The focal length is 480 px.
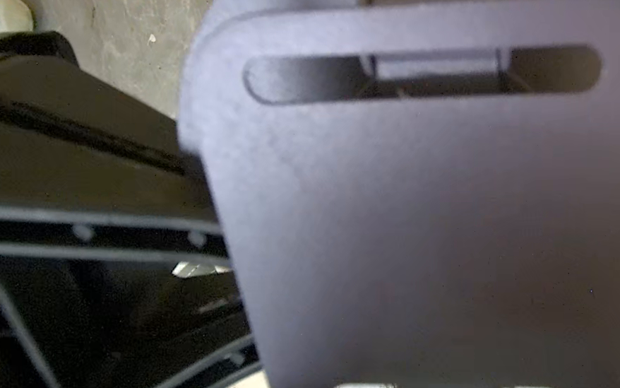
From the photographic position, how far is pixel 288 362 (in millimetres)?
77

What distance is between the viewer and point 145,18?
295 millimetres

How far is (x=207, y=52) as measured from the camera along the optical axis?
0.206 feet

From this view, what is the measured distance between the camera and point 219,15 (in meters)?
0.075

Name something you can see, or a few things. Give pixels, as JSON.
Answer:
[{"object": "phone stand", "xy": [440, 215]}]

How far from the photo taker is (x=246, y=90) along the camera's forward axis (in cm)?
6.3

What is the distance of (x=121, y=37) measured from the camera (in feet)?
1.007
